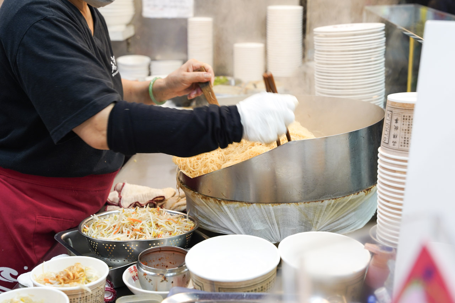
<question>Could you tell me how long the stacked paper cup at column 394, row 164 is in the real world? Reply in plain English.</question>
<answer>34 cm.</answer>
<question>What's the black arm sleeve's width? Reply in plain English.</question>
<answer>roughly 11 cm</answer>
<question>I need to know which is larger in reality, the metal tray or the black arm sleeve. Reply in plain English.</question>
<answer>The metal tray is the bigger object.</answer>
<question>How long is the white cloth around wok at column 283, row 215 at its longest point? Reply in plain English.</question>
<answer>49 cm.</answer>
<question>Q: distance between the cooked noodle in wok at column 234, row 153 and the metal tray at column 84, row 250? Reply in plain English.</question>
<answer>roughly 51 cm</answer>
